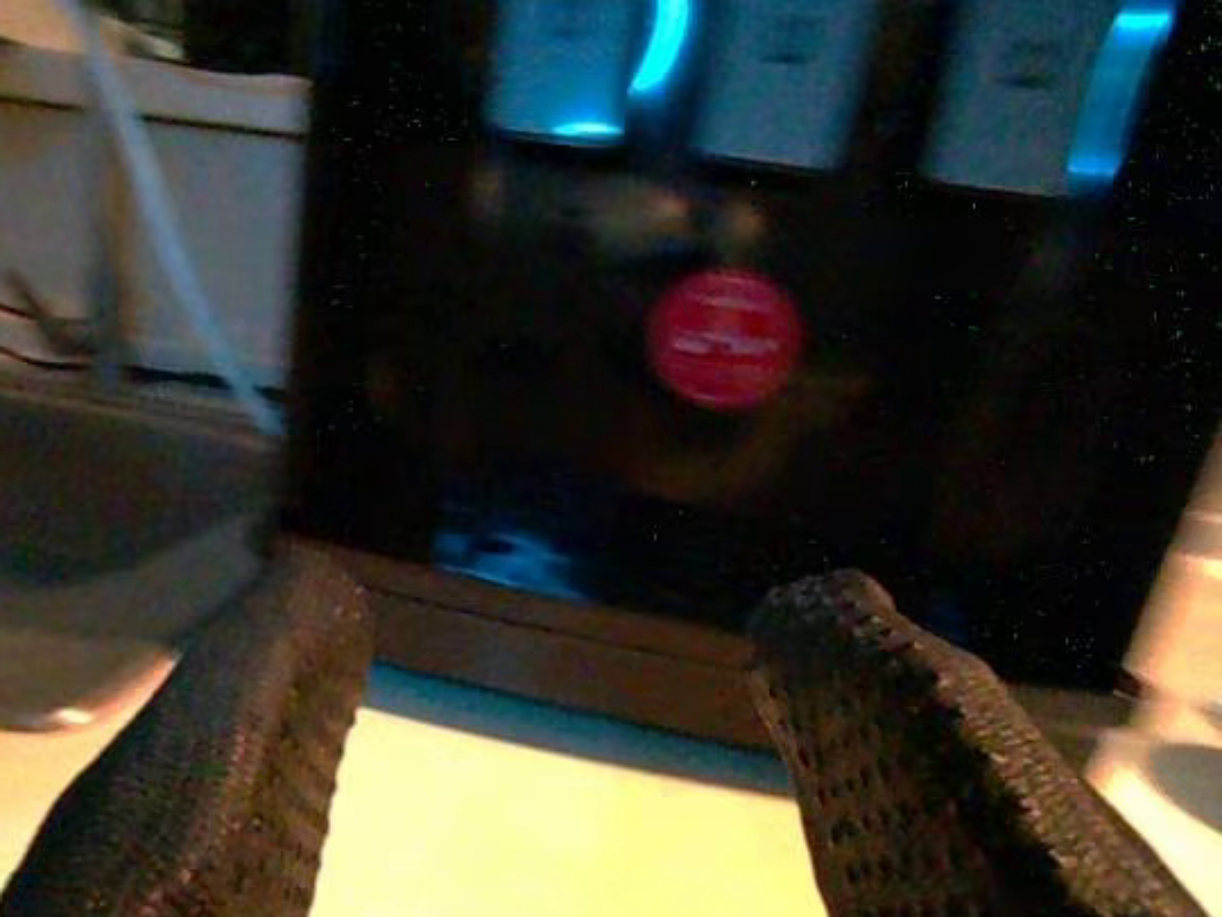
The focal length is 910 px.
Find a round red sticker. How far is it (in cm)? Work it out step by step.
Pixel: (725, 336)
Edges: (643, 339), (802, 339)
Apparent span = 802 - 643 = 159 px
True span ~ 5.2 cm
Distance = focal length * true span / apparent span = 910 * 5.2 / 159 = 29.8 cm
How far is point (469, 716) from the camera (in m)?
0.302
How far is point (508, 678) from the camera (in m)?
0.308
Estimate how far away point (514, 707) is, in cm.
30.9
